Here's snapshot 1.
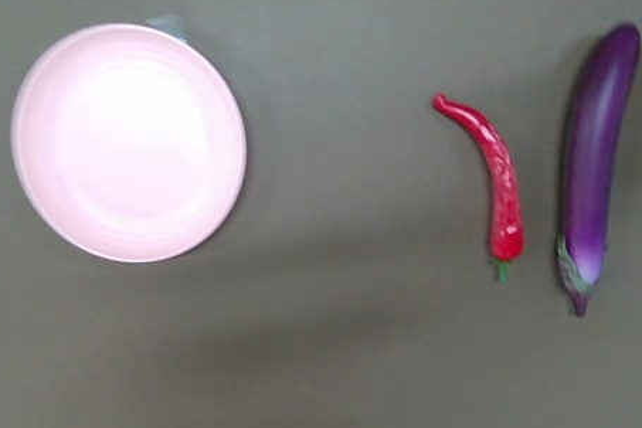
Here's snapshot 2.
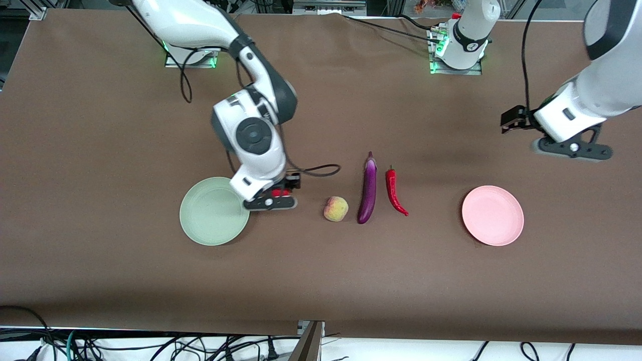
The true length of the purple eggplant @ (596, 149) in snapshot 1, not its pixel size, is 23 centimetres.
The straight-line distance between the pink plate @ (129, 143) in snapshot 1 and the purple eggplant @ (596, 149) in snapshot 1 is 40 centimetres.
